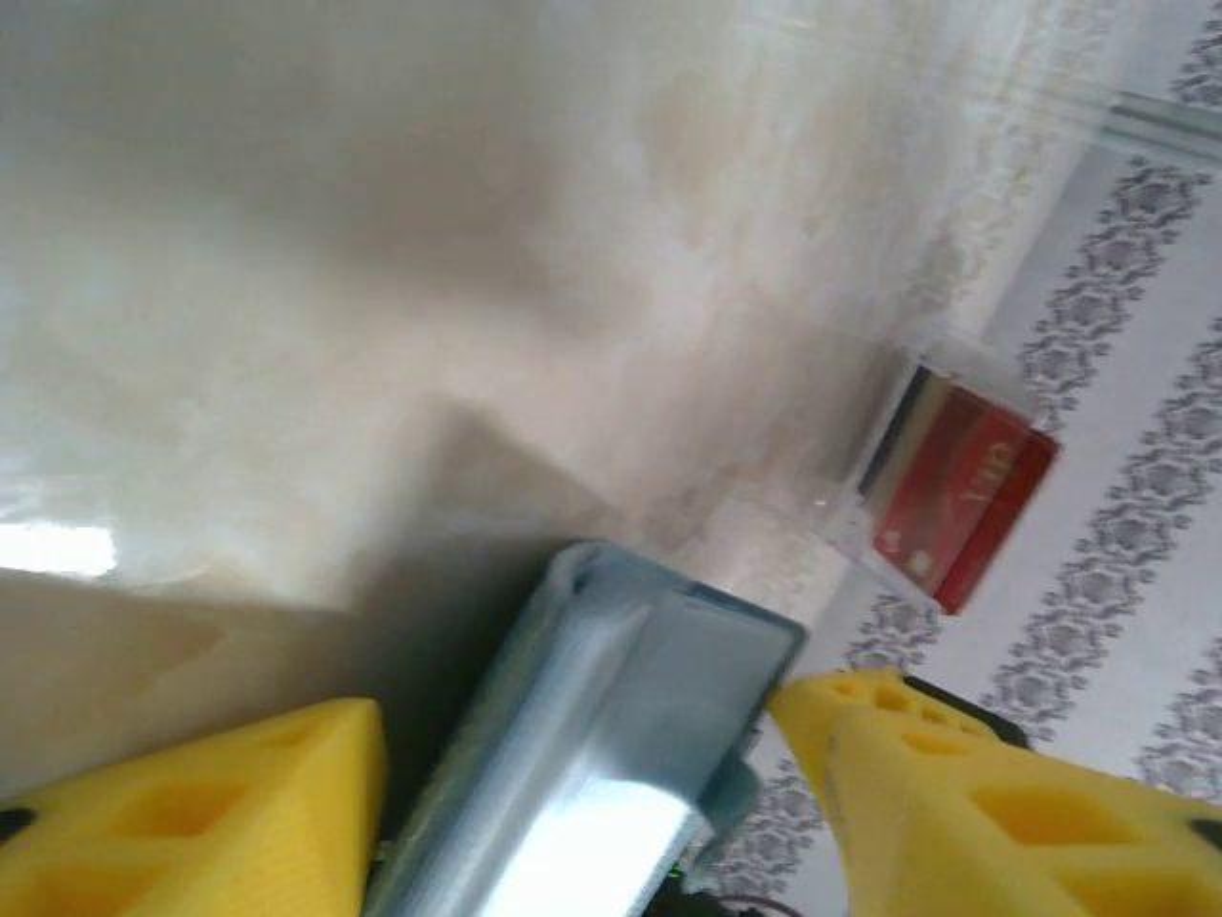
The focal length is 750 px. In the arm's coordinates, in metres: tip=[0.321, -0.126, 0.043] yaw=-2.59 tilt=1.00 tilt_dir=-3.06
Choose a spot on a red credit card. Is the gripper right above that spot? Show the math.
Red credit card: at (965, 497)
Going straight down, the gripper lands at: (538, 691)
Offset right in the image ≈ 0.227 m
Offset up in the image ≈ -0.158 m, ignoring height (the point only appears above the landing spot because of the viewpoint)
Image right, in the arm's axes = (cos(yaw), sin(yaw)) = (cos(-2.59), sin(-2.59)) = (-0.852, -0.524)
Image up, in the arm's axes = (-sin(yaw), cos(yaw)) = (0.524, -0.852)
Move = offset right * image right + offset up * image up = 0.227 * (-0.852, -0.524) + (-0.158) * (0.524, -0.852) = (-0.276, 0.016) m
New position = tip + move = (0.321, -0.126) + (-0.276, 0.016) = (0.045, -0.110) m
Distance to move = sqrt((-0.276)^2 + 0.016^2) = 0.276 m
Lined up (within 0.02 m)? 0.276 >= 0.02, so no
